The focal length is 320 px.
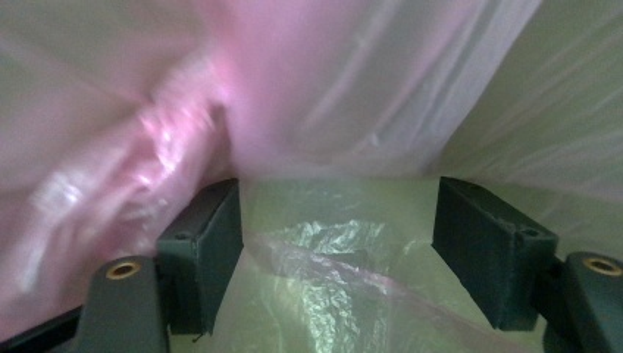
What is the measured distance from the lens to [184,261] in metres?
0.066
